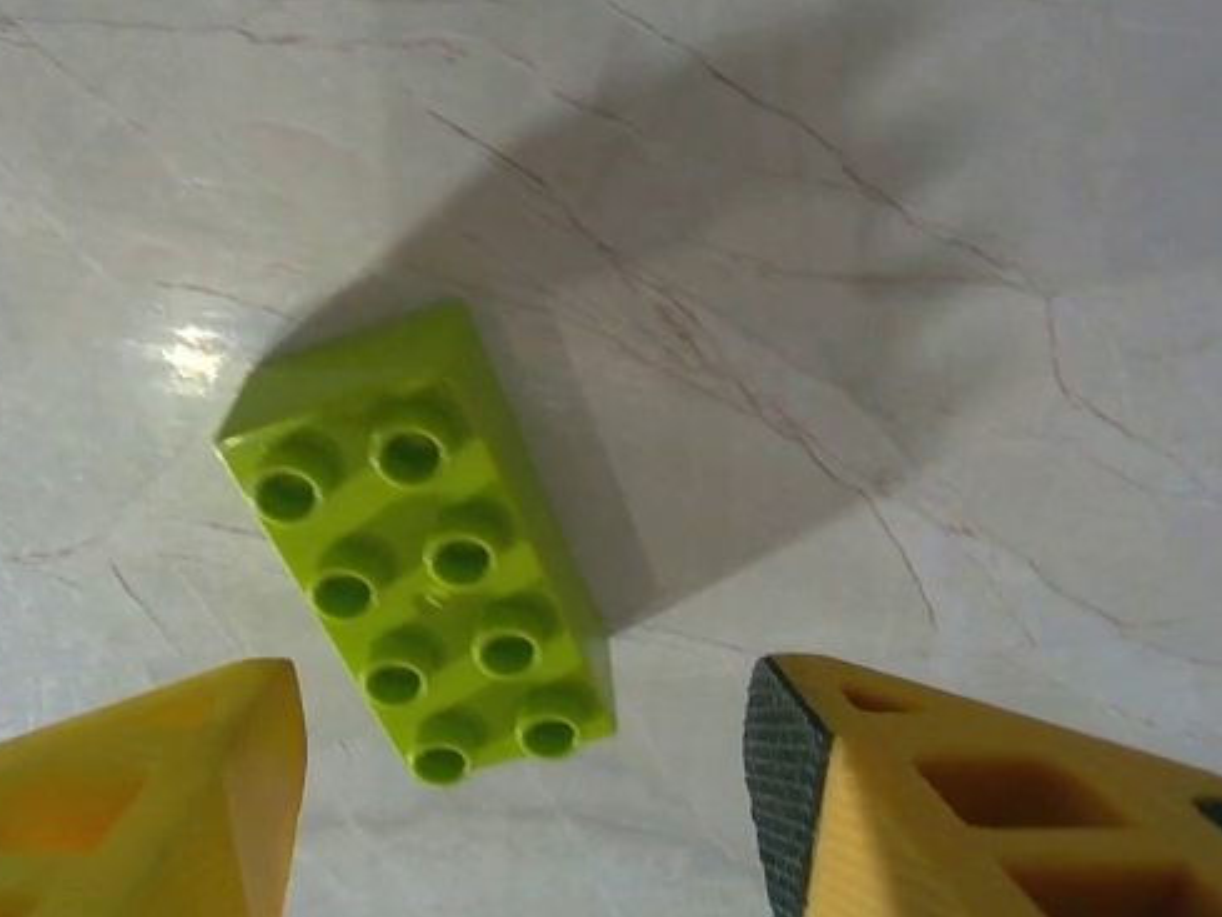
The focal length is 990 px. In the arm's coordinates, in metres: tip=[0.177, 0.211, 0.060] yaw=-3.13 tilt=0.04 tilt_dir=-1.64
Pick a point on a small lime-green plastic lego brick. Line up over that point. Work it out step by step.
Small lime-green plastic lego brick: at (376, 451)
Where the gripper would land: (523, 518)
Offset right in the image ≈ -0.016 m
Offset up in the image ≈ 0.012 m
Image right, in the arm's axes = (cos(yaw), sin(yaw)) = (cos(-3.13), sin(-3.13)) = (-1.000, -0.012)
Image up, in the arm's axes = (-sin(yaw), cos(yaw)) = (0.012, -1.000)
Move = offset right × image right + offset up × image up = -0.016 × (-1.000, -0.012) + 0.012 × (0.012, -1.000) = (0.016, -0.012) m
Goal = tip + move = (0.177, 0.211) + (0.016, -0.012) = (0.193, 0.199) m
Length of the move = √(0.016² + (-0.012)²) = 0.02000 m
Lined up already (within 0.02 m)? 0.02000 ≥ 0.02, so no
